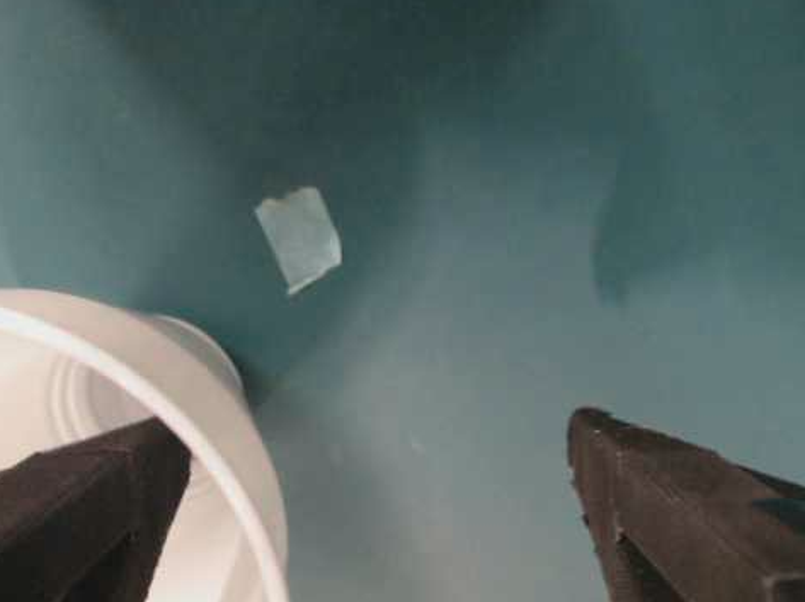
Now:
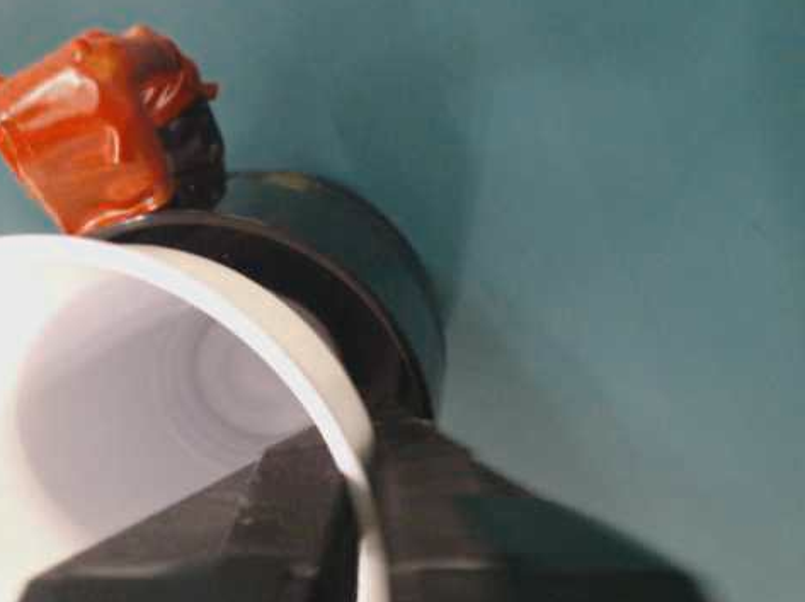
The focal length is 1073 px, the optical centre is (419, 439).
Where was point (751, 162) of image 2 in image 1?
out of view
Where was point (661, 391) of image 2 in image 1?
out of view
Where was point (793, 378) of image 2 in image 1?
out of view
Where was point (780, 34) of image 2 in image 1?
out of view
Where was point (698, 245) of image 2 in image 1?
out of view
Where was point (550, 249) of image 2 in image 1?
out of view
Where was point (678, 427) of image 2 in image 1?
out of view
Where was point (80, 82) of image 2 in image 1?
out of view
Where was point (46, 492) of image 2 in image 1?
out of view
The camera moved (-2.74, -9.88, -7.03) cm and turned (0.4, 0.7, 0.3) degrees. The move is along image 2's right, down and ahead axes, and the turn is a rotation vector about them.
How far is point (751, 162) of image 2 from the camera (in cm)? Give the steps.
Match in image 1: out of view, so can't triangulate
Depth by eye ≈ 21.1 cm
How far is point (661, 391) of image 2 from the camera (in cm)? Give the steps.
Match in image 1: out of view, so can't triangulate
Depth by eye ≈ 22.9 cm
